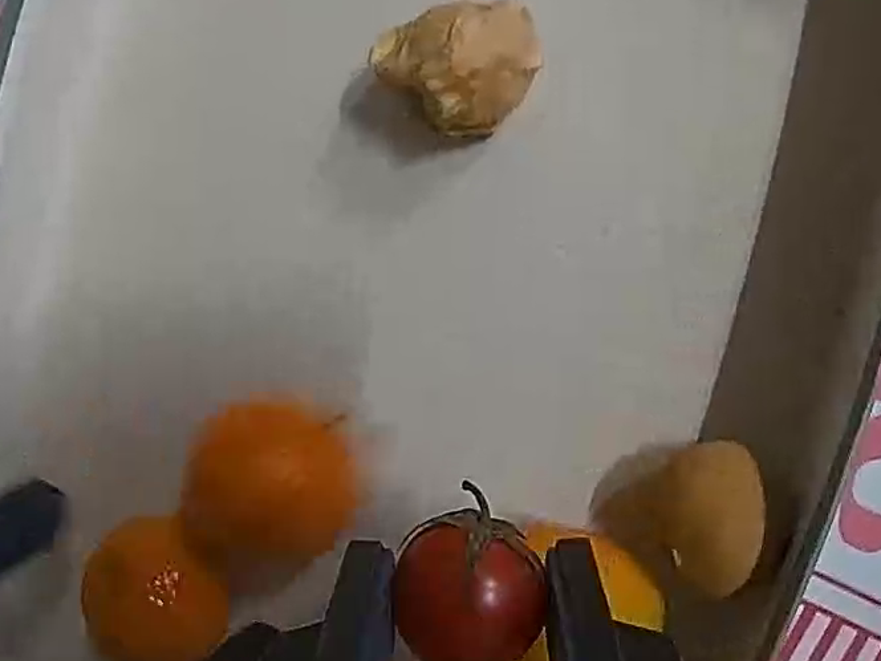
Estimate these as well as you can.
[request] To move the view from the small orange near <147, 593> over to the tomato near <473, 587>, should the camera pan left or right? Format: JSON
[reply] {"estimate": "right"}
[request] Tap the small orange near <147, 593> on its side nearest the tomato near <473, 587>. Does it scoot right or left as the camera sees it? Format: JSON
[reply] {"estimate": "left"}
